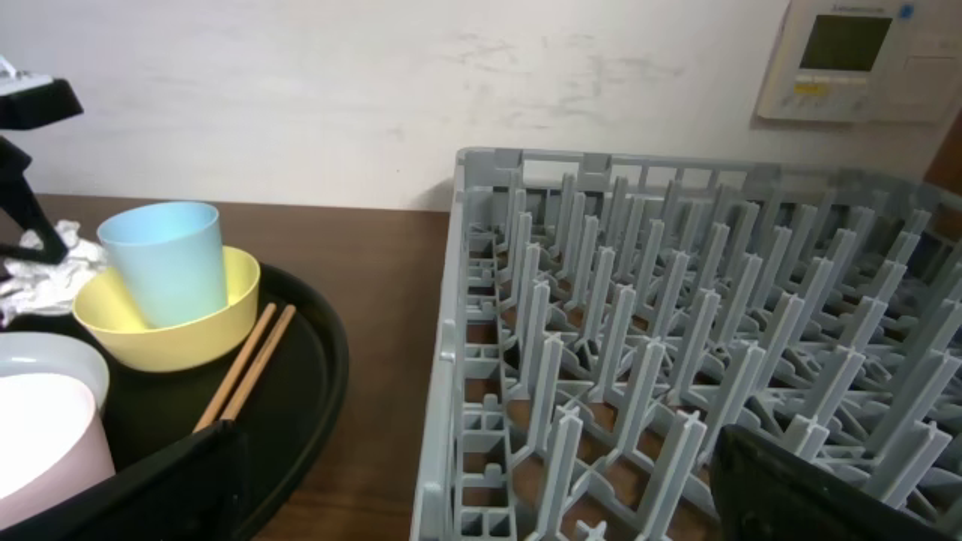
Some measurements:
<question>Would panning the wrist camera slightly right bring the black tray @ column 155, row 406 nearer the image centre? Return JSON.</question>
<answer>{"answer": "no"}</answer>
<question>If the robot turns its camera a little to the left, does the pink cup @ column 51, row 475 move toward the middle of the view? Return JSON.</question>
<answer>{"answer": "yes"}</answer>
